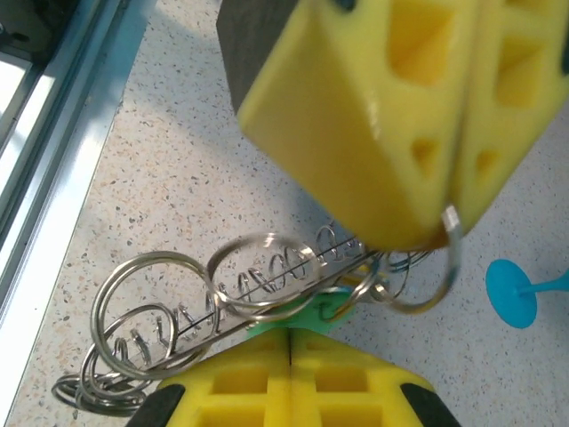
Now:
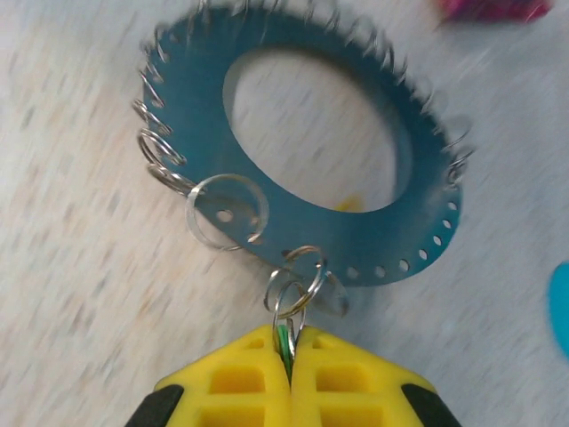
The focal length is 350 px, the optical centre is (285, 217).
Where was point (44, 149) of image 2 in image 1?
[215, 195]
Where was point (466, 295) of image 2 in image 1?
[424, 274]
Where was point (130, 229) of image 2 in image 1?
[248, 229]
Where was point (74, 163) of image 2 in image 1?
[225, 200]
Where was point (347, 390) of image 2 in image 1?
on the gripper
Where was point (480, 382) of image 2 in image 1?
[437, 324]
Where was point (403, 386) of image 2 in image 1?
on the gripper
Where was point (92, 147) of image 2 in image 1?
[231, 194]
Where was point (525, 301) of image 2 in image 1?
[468, 281]
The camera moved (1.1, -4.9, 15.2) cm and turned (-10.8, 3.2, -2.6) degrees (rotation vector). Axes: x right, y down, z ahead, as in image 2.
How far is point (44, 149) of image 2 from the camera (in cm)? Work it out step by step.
In image 1: (215, 195)
Lens distortion: small
Corrected for the turn = (215, 195) rotated by (10.8, -3.2, 2.6) degrees = (194, 123)
Shift in x = 194 - 44 = 150 px
Pixels from centre = 194 - 285 = -91 px
Depth = (focal length · move right - pixels from centre · move ahead) / shift = (350 · 1.1 - (-91) · 15.2) / 150 = (385 - (-1383.2)) / 150 = 1768.2 / 150 = 11.8 cm
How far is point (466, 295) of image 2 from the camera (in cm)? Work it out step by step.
In image 1: (424, 274)
Lens distortion: small
Corrected for the turn = (424, 274) rotated by (10.8, -3.2, 2.6) degrees = (399, 213)
Shift in y = 213 - 295 = -82 px
Pixels from centre = 213 - 217 = -4 px
Depth = (focal length · move down - pixels from centre · move ahead) / shift = (350 · (-4.9) - (-4) · 15.2) / (-82) = (-1715 - (-60.8)) / (-82) = -1654.2 / (-82) = 20.2 cm
